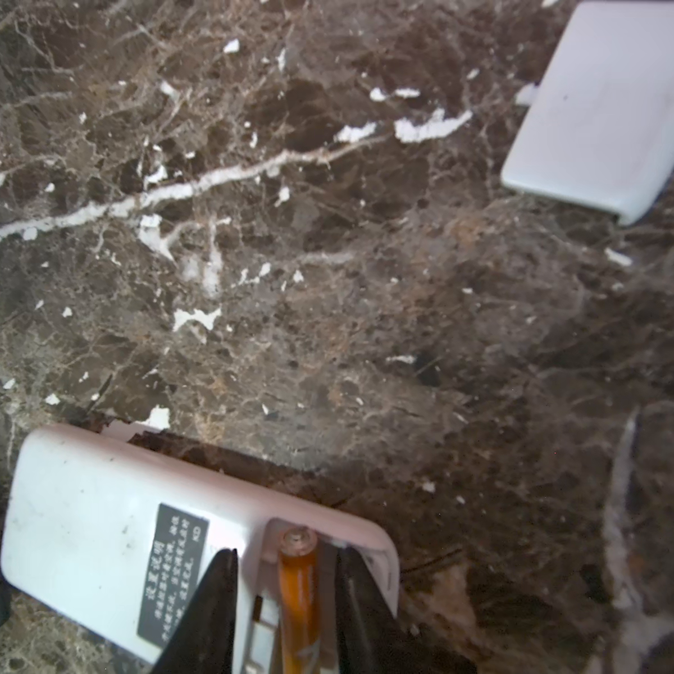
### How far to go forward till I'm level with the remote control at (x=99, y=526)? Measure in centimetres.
Around 2.2 centimetres forward.

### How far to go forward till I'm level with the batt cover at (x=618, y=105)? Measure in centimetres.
Around 4.6 centimetres forward.

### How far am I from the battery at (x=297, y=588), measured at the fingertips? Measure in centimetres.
The battery at (x=297, y=588) is 0.6 centimetres away.

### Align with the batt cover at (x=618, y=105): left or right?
Right.

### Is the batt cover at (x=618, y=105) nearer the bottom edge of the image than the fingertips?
No.

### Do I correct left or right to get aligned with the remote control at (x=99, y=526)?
Left.

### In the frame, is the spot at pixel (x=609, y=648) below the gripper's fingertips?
Yes.

